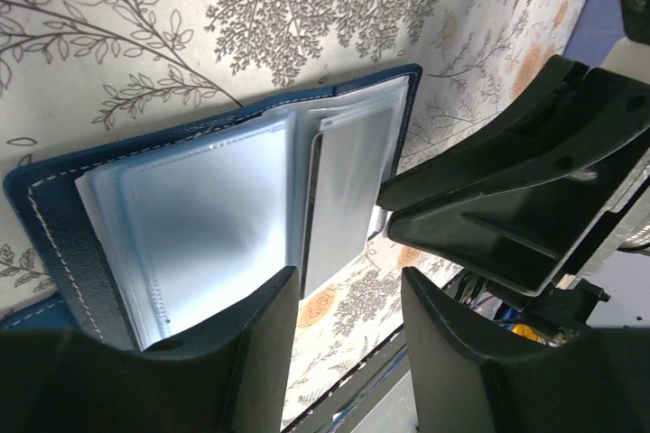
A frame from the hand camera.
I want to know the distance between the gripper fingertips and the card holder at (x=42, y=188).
9.6cm
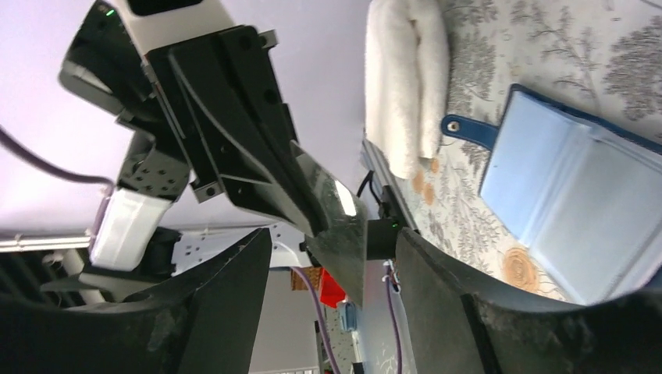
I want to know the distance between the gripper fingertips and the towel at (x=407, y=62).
27.9cm
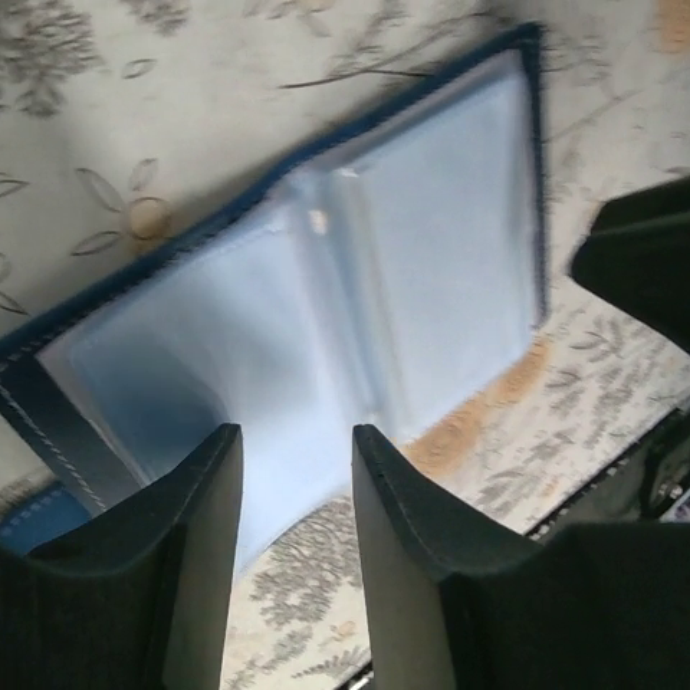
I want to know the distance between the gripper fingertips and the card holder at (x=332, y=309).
3.2cm
